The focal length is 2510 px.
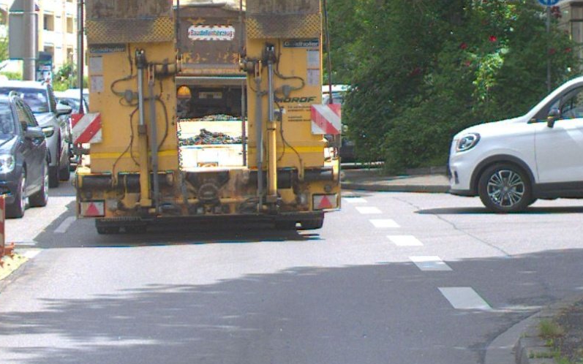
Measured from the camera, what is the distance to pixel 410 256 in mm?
21774

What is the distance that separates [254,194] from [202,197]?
492 mm

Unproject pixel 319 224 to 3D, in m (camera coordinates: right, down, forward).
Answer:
(0.28, 0.42, 25.07)

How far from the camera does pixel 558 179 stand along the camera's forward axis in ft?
92.1

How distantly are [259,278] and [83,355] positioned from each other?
18.2 ft

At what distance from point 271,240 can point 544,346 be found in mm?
10619

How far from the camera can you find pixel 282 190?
23.5m

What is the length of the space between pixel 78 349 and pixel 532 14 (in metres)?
26.4

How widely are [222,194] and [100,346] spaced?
29.8 feet

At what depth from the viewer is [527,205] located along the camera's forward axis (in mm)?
28305

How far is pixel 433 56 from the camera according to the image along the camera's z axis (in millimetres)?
41856

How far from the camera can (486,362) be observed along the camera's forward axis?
14.1 m

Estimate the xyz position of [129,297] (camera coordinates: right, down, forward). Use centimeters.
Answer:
(-116, 82, 1789)

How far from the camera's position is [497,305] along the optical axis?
17314 millimetres

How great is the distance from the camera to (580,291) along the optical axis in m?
18.3

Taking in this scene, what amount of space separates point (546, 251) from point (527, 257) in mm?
726

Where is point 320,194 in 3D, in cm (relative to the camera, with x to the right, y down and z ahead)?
(27, 12, 2362)

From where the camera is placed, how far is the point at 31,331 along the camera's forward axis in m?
15.5
